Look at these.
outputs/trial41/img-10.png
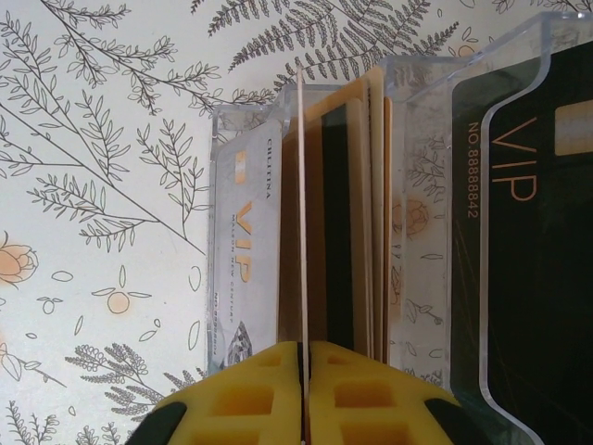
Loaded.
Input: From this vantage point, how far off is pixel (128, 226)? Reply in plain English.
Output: The camera is separated from pixel (128, 226) by 0.155 m.
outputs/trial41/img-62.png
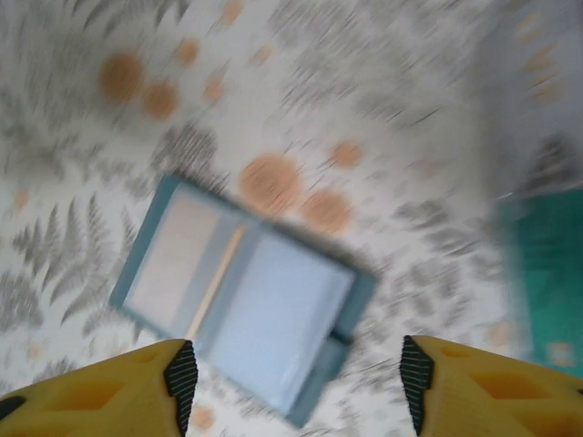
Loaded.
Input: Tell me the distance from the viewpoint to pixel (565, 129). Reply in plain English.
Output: Looking through the camera, pixel (565, 129) is about 0.155 m away.
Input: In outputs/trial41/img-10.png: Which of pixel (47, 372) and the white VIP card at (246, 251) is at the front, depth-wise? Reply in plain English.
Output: Weighing pixel (47, 372) against the white VIP card at (246, 251) for camera distance, the nearer is the white VIP card at (246, 251).
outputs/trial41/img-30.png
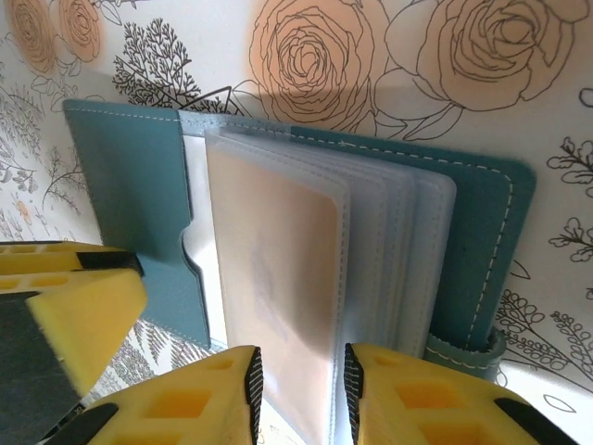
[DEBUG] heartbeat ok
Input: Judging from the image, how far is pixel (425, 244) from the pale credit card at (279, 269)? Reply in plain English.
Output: The vector from pixel (425, 244) to the pale credit card at (279, 269) has a length of 0.039 m.
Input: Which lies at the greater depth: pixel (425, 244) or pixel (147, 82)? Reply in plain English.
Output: Of pixel (425, 244) and pixel (147, 82), the more distant from the viewpoint is pixel (147, 82).
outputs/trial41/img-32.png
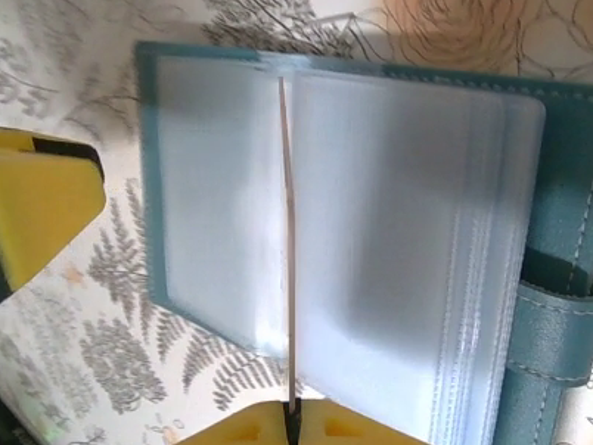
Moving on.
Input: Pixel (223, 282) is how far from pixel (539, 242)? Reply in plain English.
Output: The distance from pixel (539, 242) to pixel (223, 282) is 0.111 m.
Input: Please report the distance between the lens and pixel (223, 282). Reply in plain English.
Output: The range from the camera to pixel (223, 282) is 0.203 m.
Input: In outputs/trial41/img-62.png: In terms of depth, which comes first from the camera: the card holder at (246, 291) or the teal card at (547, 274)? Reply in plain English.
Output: From the camera's viewpoint, the closer of the card holder at (246, 291) and the teal card at (547, 274) is the teal card.
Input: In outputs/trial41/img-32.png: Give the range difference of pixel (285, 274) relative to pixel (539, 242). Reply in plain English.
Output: The depth of pixel (285, 274) exceeds that of pixel (539, 242) by 0.056 m.
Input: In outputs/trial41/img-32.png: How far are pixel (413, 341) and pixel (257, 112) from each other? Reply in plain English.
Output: The Euclidean distance from pixel (413, 341) to pixel (257, 112) measures 0.080 m.
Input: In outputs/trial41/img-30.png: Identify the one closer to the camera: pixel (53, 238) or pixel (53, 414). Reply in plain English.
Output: Between pixel (53, 238) and pixel (53, 414), the lens is nearest to pixel (53, 414).
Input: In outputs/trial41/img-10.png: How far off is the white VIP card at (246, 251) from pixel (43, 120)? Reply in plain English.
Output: The straight-line distance between pixel (43, 120) and the white VIP card at (246, 251) is 0.111 m.
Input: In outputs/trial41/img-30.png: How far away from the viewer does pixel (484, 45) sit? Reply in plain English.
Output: The depth at pixel (484, 45) is 0.069 m.
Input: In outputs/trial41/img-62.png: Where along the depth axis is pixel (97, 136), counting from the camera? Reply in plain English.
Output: In camera coordinates, pixel (97, 136) has a depth of 0.271 m.
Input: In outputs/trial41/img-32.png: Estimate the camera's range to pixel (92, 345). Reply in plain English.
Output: The z-distance from the camera to pixel (92, 345) is 0.306 m.
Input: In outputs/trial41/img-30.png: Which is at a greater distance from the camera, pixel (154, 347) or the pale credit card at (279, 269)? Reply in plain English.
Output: Looking at pixel (154, 347) and the pale credit card at (279, 269), the one further back is pixel (154, 347).
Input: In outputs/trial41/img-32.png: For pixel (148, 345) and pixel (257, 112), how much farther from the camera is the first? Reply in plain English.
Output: Subtracting the depth of pixel (257, 112) from that of pixel (148, 345) gives 0.091 m.
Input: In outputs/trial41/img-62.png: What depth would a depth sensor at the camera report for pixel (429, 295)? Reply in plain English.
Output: Measured from the camera, pixel (429, 295) is 0.206 m away.
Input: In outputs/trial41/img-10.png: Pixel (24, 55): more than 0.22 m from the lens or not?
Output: no
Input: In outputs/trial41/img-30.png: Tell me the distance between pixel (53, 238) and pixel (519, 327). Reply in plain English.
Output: Straight-line distance, pixel (53, 238) to pixel (519, 327): 0.264 m.
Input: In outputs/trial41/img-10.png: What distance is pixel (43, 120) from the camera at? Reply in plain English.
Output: The camera sees pixel (43, 120) at a depth of 0.153 m.
